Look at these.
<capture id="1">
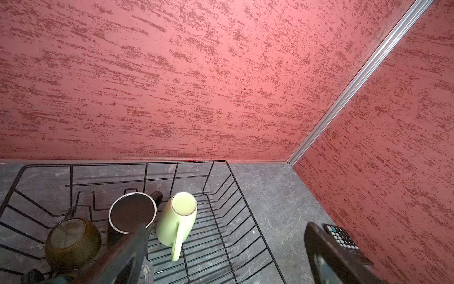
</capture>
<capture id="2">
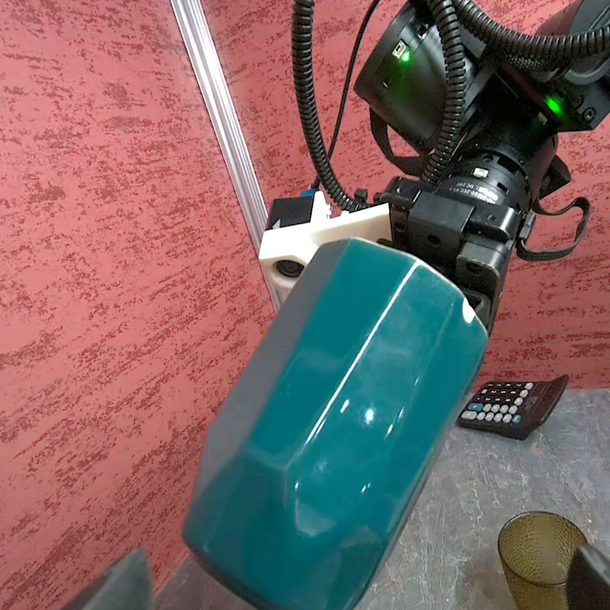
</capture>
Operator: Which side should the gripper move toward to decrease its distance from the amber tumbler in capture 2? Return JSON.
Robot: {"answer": "right"}
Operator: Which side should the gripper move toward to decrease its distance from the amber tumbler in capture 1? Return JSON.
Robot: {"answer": "left"}
